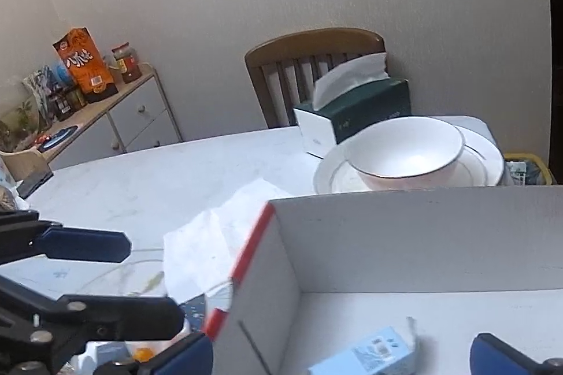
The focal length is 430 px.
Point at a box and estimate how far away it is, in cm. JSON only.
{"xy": [367, 104], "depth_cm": 55.9}
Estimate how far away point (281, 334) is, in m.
0.350
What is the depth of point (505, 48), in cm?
114.0
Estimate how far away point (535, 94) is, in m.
1.215
